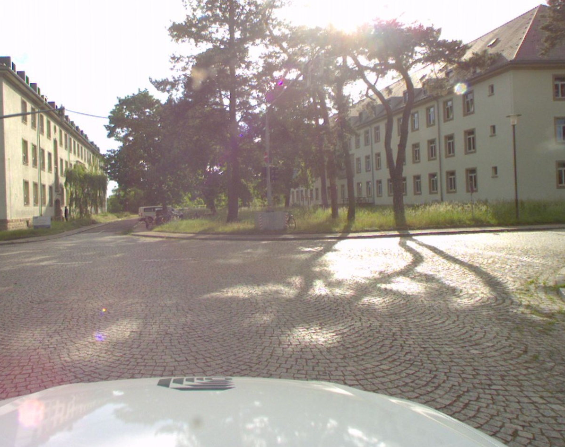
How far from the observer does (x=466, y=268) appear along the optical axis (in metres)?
11.5

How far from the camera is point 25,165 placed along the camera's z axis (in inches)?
1385

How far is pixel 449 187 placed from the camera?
4966 cm

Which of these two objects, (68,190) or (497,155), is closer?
(497,155)

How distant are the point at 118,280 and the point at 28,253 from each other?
8.59m

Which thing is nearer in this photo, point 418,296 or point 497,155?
point 418,296

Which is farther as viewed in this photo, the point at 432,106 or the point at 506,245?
the point at 432,106

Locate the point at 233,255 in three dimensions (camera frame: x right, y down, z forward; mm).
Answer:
(-1629, 969, 14352)

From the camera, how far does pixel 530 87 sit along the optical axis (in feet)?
135

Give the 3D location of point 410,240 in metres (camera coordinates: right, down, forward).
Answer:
(4.62, 0.62, 19.02)

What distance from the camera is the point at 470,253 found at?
558 inches

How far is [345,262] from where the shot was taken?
491 inches

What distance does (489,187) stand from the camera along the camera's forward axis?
44.4m

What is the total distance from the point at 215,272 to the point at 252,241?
8570 mm

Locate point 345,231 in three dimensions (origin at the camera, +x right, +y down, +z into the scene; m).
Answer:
(2.74, 0.35, 23.25)

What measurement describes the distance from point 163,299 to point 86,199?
46794 mm

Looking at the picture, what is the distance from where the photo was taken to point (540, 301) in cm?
813

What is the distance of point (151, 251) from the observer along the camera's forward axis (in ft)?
50.9

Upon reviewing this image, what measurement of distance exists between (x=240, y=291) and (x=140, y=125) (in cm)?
3654

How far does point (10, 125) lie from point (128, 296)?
31.3m

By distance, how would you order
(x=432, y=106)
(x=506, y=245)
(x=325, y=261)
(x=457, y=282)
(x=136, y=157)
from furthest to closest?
(x=432, y=106) → (x=136, y=157) → (x=506, y=245) → (x=325, y=261) → (x=457, y=282)

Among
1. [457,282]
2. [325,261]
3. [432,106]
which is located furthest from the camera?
[432,106]

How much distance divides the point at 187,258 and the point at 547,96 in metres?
38.2
